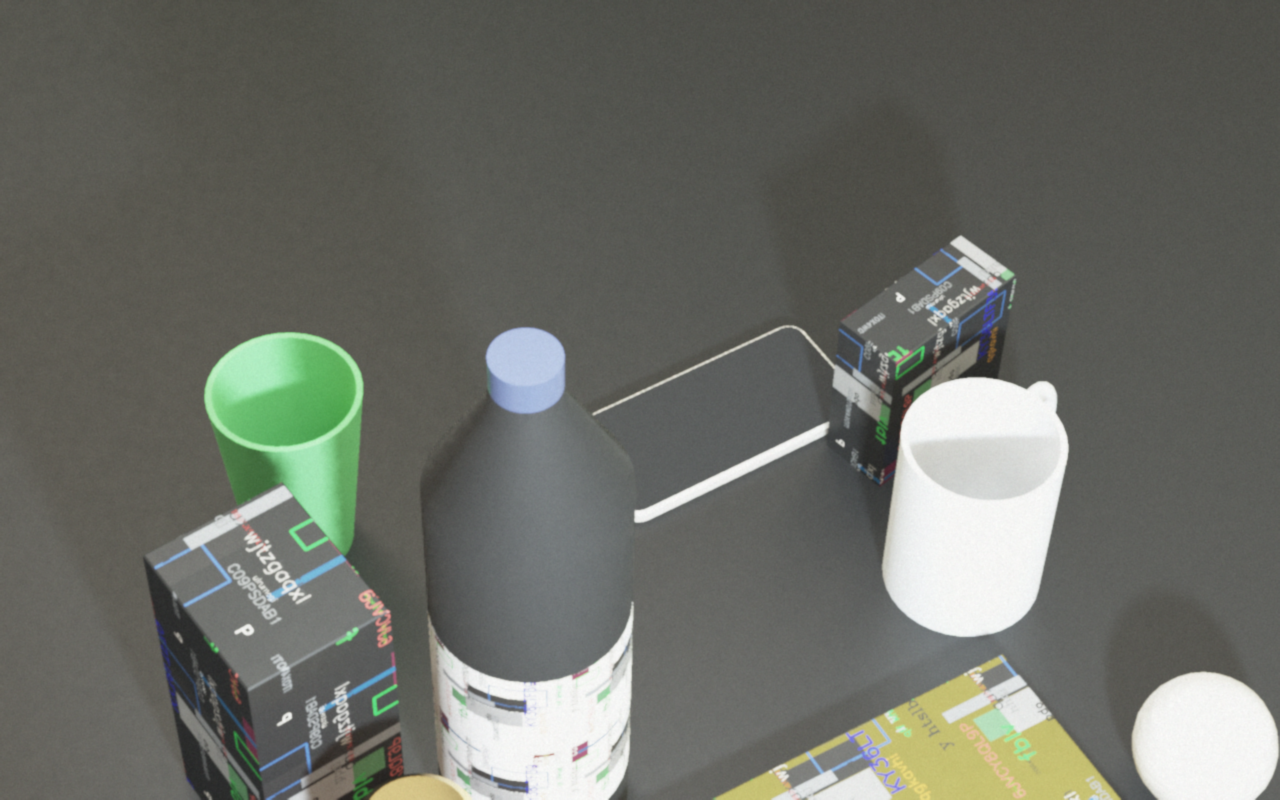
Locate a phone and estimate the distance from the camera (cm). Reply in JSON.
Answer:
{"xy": [723, 418], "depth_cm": 142.6}

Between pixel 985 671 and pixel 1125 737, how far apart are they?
0.07 m

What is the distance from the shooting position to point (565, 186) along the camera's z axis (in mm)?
1547

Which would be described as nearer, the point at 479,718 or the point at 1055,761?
the point at 479,718

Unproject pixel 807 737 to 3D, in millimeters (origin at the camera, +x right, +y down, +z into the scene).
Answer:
(80, 162, 1306)

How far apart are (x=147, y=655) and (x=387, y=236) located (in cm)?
30.4

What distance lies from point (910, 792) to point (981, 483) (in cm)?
18.5

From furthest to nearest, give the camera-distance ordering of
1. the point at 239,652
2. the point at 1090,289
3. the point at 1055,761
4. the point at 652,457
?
the point at 1090,289 > the point at 652,457 > the point at 1055,761 > the point at 239,652

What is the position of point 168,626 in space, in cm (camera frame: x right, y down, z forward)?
(-20.3, 9.8, 117.1)

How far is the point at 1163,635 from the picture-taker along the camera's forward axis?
1350 millimetres

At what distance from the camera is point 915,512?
51.12 inches

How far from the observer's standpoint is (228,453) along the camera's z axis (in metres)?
1.29

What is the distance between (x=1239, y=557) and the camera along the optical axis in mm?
1383

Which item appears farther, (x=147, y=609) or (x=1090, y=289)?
(x=1090, y=289)

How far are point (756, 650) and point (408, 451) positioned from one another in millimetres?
217

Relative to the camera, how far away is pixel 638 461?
1405 millimetres

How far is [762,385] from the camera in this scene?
1441 mm

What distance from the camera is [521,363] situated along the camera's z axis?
104.4 cm
